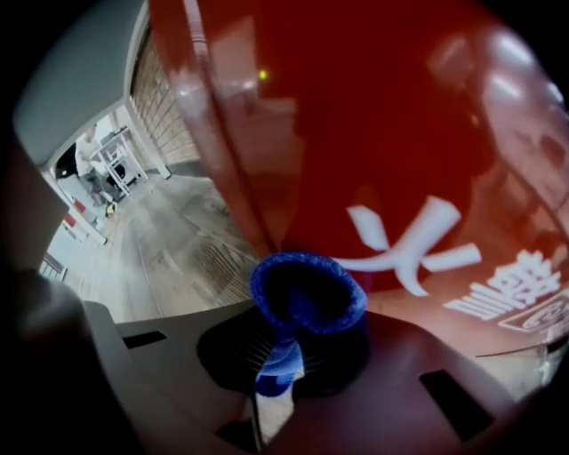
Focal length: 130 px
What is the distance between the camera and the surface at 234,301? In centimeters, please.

Depth: 18.6 centimeters.

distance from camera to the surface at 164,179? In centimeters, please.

I'd estimate 82.3 centimeters.

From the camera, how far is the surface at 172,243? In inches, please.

Its depth is about 12.2 inches.

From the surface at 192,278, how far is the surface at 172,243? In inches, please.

It comes to 6.5 inches.

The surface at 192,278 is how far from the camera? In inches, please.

I'd say 8.9 inches.

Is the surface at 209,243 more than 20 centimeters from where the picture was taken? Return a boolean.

true

